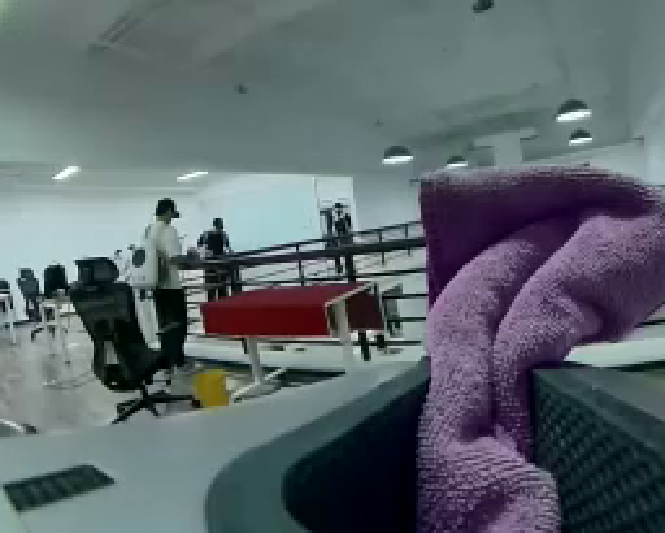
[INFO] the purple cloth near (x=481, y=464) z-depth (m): 0.10
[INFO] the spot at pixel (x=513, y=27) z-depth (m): 3.65
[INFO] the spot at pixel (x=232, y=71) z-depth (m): 4.65
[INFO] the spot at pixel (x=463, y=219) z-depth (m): 0.12
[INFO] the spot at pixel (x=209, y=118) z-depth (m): 4.61
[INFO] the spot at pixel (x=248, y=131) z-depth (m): 4.83
